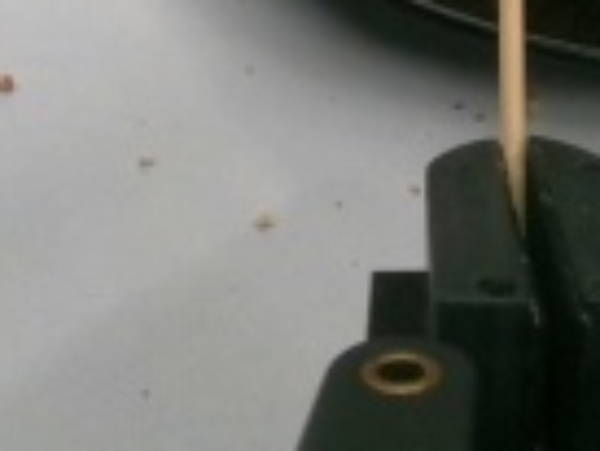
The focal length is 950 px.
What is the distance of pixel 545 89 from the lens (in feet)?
0.59

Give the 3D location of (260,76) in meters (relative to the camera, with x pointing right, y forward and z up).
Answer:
(-0.007, 0.182, 0.028)

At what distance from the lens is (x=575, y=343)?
0.07m

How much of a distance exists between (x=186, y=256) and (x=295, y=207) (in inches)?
0.79

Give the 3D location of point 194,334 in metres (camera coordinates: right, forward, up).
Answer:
(-0.016, 0.151, -0.017)

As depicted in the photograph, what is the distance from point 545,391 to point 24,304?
9.7 cm

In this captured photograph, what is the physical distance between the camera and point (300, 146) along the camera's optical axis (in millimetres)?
172

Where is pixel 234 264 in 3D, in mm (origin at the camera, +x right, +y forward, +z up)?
(-10, 158, -6)

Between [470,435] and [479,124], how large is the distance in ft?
0.39

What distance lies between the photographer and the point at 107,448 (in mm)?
141

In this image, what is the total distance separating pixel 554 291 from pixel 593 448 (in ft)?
0.04

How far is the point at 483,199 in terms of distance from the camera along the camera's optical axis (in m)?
0.09

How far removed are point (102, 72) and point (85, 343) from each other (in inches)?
2.21

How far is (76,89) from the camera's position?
179mm

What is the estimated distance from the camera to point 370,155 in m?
0.17

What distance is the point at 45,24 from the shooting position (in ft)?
0.62

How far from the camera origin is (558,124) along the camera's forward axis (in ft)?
0.58
